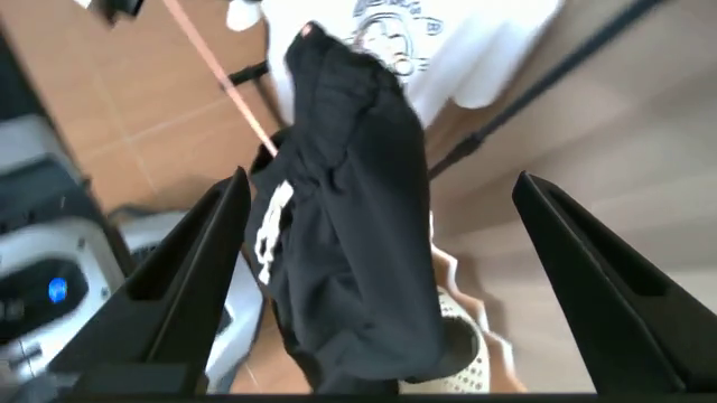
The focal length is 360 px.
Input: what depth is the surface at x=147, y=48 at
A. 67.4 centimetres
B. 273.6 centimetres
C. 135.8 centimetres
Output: C.
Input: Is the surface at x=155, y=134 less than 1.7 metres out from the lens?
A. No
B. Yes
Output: B.
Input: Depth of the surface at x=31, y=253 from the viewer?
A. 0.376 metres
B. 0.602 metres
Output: A.
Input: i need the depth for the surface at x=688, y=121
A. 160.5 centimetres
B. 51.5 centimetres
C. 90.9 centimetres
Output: B.
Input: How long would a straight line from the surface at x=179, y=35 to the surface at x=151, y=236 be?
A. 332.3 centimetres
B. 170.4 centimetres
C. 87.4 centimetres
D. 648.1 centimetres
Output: C.
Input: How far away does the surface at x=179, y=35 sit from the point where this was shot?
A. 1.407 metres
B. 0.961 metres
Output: A.
